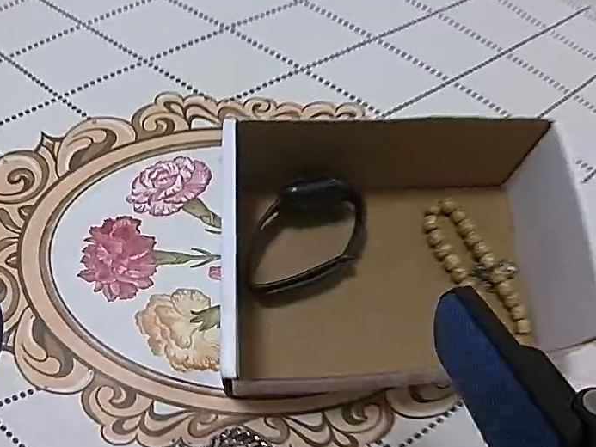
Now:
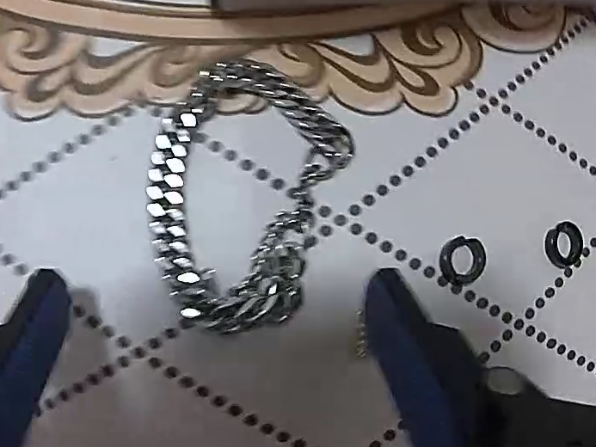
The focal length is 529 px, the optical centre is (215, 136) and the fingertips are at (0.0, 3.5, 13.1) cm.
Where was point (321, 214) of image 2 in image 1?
out of view
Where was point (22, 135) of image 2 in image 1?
out of view
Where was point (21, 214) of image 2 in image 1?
out of view
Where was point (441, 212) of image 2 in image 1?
out of view
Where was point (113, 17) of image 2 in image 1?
[167, 390]
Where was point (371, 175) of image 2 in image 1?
out of view
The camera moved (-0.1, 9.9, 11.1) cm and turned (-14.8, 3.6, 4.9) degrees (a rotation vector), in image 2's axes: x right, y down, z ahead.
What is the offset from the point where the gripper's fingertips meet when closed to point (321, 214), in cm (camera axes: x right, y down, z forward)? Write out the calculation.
In image 1: out of view, so can't triangulate
Depth ≈ 13.7 cm
Right of the camera = (x - centre x) * depth / focal length = (321 - 215) * 13.7 / 529 = 2.7 cm
Down from the camera = (y - centre y) * depth / focal length = (214 - 136) * 13.7 / 529 = 2.0 cm
From the fingertips = (right, down, depth) - fingertips = (2.7, 2.0, 13.7) - (0.0, 3.5, 13.1) = (2.7, -1.5, 0.6) cm
Would closing now pinch that exact spot? maybe
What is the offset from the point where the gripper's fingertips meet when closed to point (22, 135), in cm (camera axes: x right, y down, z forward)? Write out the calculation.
In image 1: out of view, so can't triangulate
Depth ≈ 14.4 cm
Right of the camera ≈ -5.5 cm
Down from the camera ≈ 0.0 cm
From the fingertips = (right, down, depth) - fingertips = (-5.5, 0.0, 14.4) - (0.0, 3.5, 13.1) = (-5.5, -3.5, 1.3) cm
Would closing now pinch that exact spot? no
